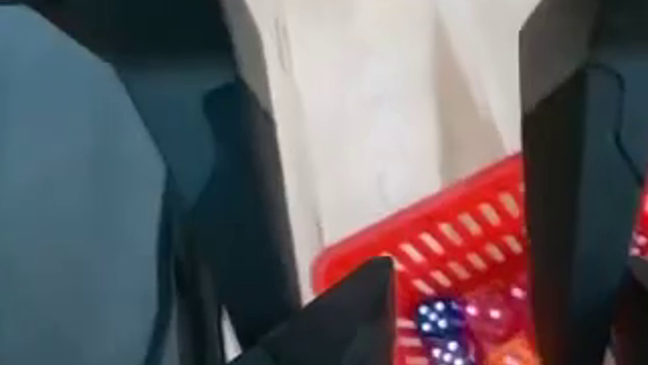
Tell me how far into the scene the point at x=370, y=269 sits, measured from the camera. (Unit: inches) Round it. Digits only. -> 4
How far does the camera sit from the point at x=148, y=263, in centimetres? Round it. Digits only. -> 34
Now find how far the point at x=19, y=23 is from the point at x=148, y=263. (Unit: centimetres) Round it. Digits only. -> 172
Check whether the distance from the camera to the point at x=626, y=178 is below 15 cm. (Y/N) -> Y
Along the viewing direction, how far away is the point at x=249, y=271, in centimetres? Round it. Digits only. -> 10
